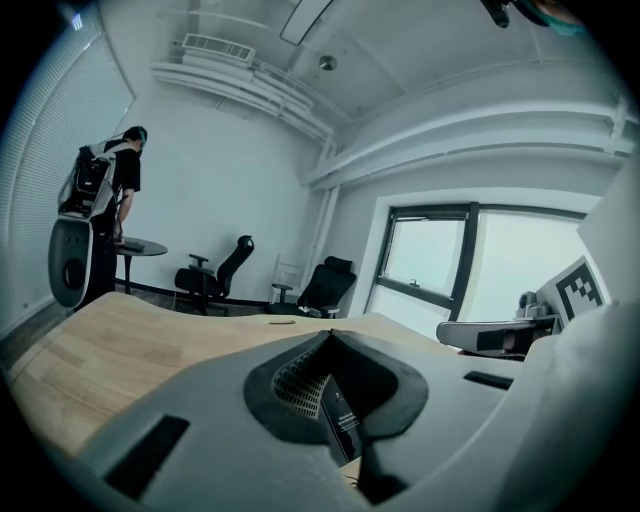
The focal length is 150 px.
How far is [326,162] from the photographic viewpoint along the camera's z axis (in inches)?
65.27

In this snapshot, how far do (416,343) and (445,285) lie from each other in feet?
2.925

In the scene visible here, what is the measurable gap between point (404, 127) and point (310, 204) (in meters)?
1.750

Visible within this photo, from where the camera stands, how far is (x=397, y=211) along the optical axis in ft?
5.533

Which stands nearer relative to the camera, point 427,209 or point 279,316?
point 279,316

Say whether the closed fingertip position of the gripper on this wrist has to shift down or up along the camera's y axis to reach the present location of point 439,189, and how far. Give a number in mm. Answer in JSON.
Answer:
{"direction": "up", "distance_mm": 631}

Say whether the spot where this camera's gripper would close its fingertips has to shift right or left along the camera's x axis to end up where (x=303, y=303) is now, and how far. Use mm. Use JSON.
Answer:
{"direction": "left", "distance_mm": 241}

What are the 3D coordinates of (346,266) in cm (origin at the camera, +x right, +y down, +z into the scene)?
(25.3, 11.2, 174.2)

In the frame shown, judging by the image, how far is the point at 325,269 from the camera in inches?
70.52

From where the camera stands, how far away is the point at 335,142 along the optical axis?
209.3cm

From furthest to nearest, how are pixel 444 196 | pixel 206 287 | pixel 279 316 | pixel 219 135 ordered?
pixel 219 135
pixel 206 287
pixel 444 196
pixel 279 316

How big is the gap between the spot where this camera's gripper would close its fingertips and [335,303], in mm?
1465

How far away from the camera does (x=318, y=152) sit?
2303 millimetres

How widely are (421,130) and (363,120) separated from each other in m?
1.562

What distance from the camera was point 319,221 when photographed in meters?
2.115

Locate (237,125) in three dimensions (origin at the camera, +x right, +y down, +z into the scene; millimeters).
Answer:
(-1219, -1842, 1551)

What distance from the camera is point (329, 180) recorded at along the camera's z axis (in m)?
1.944

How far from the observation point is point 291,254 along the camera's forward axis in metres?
2.332

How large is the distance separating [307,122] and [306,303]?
8.061ft

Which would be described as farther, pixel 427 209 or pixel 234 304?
pixel 234 304

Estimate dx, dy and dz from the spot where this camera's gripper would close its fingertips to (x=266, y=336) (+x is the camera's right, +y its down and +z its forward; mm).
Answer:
(-202, 212, 344)

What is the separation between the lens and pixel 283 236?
7.297 feet

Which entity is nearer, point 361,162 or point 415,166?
point 415,166

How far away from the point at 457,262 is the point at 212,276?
255.7cm

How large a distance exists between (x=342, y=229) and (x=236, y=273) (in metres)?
1.577

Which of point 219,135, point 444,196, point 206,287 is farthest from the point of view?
point 219,135

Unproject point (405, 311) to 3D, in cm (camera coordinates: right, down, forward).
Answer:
(85.2, 57.8, 144.3)
